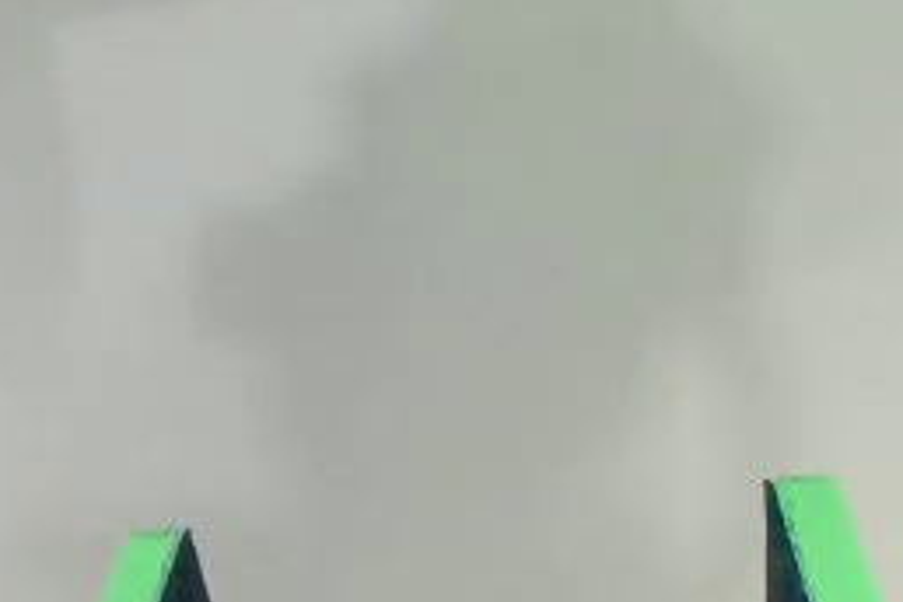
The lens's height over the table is 34.5 centimeters.
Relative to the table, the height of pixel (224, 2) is 0.0 centimeters.
